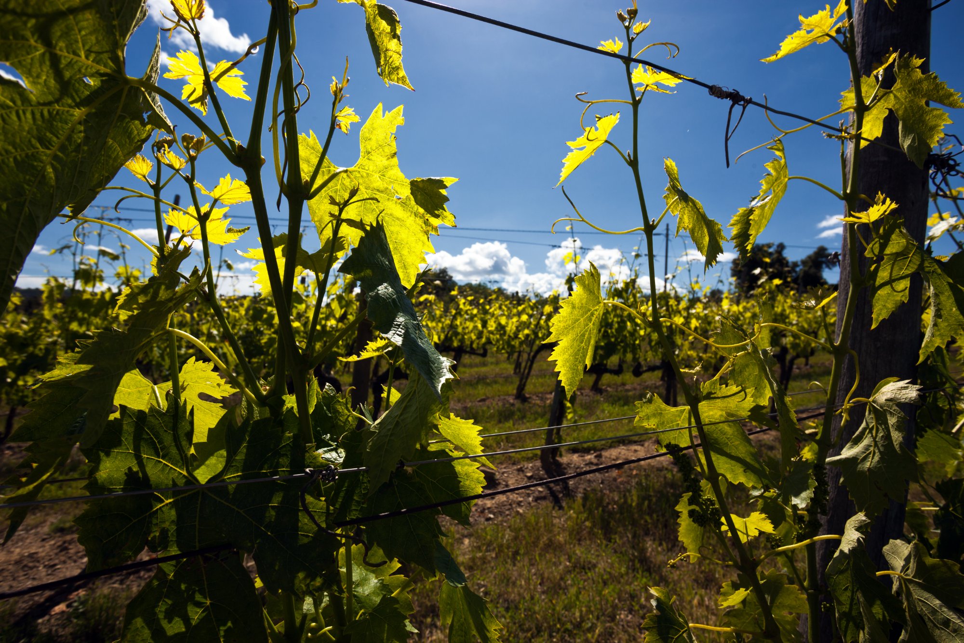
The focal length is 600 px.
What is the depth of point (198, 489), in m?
0.442
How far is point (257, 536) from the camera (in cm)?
42.8
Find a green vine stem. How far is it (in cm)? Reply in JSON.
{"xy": [676, 371], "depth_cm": 68.0}
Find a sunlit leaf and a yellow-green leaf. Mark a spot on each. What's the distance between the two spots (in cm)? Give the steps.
Sunlit leaf: pixel (692, 217), depth ≈ 65.9 cm
Yellow-green leaf: pixel (380, 192), depth ≈ 55.1 cm
Gap in the image plane ≈ 32.4 cm
Depth gap = 65.9 - 55.1 = 10.8 cm
Total distance = √(gap in the image plane² + depth gap²) = √(32.4² + 10.8²) = 34.2 cm
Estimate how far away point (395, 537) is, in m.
0.488
